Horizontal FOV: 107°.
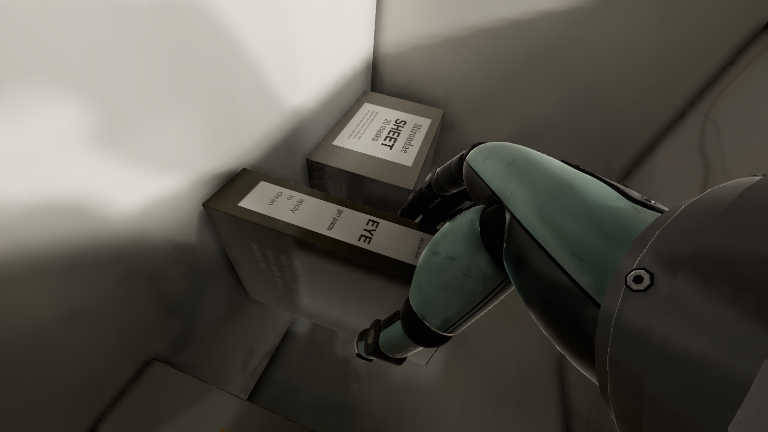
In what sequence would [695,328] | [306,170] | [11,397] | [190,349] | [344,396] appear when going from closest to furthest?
1. [695,328]
2. [11,397]
3. [190,349]
4. [306,170]
5. [344,396]

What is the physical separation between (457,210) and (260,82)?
0.161m

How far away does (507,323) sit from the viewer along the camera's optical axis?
0.411 meters

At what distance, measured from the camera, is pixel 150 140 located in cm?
13.0

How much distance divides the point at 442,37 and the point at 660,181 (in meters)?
0.289

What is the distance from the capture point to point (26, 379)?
112 mm

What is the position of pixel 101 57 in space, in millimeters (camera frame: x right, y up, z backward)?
(-103, 58, -104)

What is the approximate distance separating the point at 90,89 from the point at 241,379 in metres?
0.287

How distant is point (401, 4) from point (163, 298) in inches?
14.14

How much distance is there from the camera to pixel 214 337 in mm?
224

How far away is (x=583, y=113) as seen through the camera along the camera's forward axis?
33.8 cm

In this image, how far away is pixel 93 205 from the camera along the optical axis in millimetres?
116

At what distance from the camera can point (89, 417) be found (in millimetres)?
143

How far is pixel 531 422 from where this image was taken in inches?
13.07

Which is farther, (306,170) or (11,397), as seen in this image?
(306,170)

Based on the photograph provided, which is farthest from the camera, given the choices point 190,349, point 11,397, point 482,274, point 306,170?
point 306,170

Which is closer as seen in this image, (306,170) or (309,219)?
(309,219)

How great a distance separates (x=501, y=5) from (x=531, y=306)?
341mm

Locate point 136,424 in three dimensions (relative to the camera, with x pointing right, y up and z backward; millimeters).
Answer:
(-129, -109, -148)

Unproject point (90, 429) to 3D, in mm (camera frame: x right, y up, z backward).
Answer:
(-150, -109, -145)

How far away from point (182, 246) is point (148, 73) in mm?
92

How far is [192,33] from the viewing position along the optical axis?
133 mm

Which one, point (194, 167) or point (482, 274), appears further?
point (194, 167)
